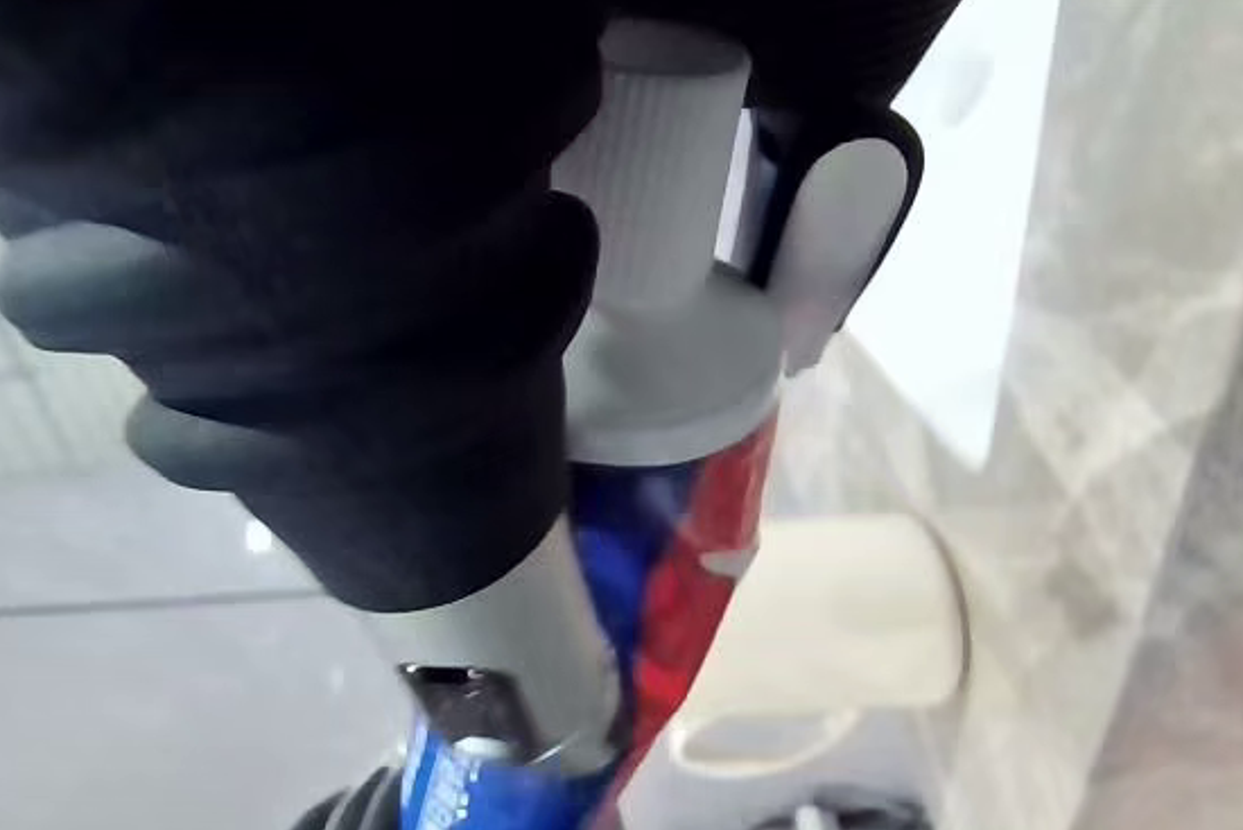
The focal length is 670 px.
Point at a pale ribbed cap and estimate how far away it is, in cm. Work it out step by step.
Position in the image: (649, 163)
Endpoints: (615, 306), (669, 26)
Span in the image = sqrt((669 - 615)^2 + (306 - 26)^2) = 285 px
Real span: about 3.4 cm
Distance = focal length * real span / span in the image = 670 * 3.4 / 285 = 8.0 cm
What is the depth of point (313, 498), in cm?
6.5
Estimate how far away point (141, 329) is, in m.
0.051
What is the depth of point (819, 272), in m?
0.104
